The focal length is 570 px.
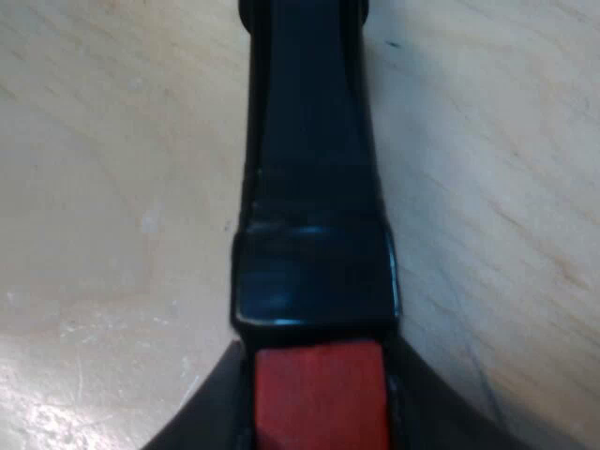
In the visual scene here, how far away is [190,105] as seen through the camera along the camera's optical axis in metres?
0.153

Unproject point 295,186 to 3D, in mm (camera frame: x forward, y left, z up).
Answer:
(95, 2, 8)

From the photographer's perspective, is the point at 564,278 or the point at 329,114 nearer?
the point at 329,114

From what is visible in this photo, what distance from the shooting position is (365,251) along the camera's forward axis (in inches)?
3.54

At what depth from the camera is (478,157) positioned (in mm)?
144

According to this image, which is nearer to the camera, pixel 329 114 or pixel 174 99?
pixel 329 114

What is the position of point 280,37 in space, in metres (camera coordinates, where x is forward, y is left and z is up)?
(0.107, 0.005, 0.037)

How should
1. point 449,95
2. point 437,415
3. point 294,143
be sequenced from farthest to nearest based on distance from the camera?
point 449,95
point 294,143
point 437,415

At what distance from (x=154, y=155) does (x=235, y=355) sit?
0.076 meters

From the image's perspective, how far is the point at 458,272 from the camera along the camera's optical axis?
0.135m

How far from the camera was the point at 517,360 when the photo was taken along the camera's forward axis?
0.418 ft

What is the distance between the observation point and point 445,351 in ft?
0.423

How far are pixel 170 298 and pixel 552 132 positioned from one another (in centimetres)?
10.3

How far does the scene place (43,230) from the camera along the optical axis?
14.3cm

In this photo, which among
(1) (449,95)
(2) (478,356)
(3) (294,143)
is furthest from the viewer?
(1) (449,95)

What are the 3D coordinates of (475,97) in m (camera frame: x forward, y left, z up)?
(0.149, -0.043, 0.036)

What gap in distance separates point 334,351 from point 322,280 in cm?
1.1

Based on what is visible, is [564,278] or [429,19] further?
[429,19]

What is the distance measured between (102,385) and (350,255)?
74 millimetres

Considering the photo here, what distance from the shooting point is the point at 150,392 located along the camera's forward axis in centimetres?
12.9

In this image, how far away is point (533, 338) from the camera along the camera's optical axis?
129mm

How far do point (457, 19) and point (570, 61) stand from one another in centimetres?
3.2
